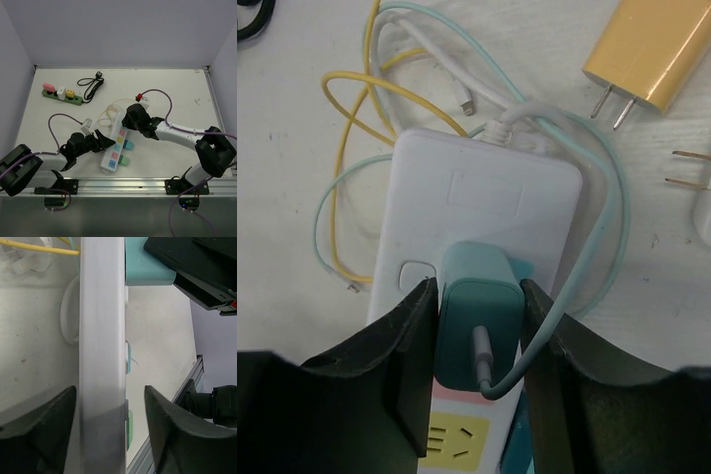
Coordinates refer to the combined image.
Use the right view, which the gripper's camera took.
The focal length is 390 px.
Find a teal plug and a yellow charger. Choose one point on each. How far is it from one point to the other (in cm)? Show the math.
Teal plug: pixel (475, 296), depth: about 12.4 cm
Yellow charger: pixel (653, 54), depth: about 16.3 cm
Offset across the image: about 12.2 cm
Depth offset = 16.3 - 12.4 = 3.9 cm
Distance = sqrt(offset across the image^2 + depth offset^2) = sqrt(12.2^2 + 3.9^2) = 12.8 cm
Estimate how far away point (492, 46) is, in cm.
21.8
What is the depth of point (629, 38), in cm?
16.7
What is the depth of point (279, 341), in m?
0.329
